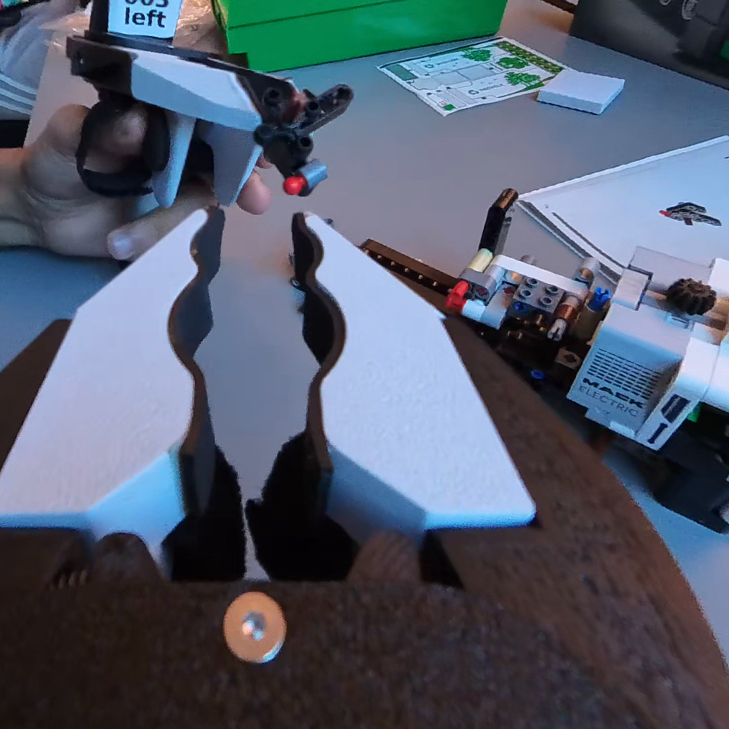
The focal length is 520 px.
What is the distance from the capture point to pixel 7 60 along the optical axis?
75.6 cm

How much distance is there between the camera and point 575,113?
42.3 centimetres

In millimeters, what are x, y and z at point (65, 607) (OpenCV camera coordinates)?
(-30, 24, 51)

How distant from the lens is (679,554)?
0.22 metres

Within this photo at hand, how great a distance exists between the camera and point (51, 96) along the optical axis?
436mm

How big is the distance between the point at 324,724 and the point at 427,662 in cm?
1.1

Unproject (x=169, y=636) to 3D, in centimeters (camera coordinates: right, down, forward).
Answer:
(-1.9, 2.5, 5.2)

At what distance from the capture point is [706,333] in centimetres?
20.2

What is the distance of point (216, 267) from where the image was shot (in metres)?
0.12

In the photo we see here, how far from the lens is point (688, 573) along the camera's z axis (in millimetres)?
221

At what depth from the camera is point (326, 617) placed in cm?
5.6

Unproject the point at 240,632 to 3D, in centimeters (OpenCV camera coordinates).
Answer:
(-1.3, 2.6, 5.5)

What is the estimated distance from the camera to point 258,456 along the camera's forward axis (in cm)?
23.1
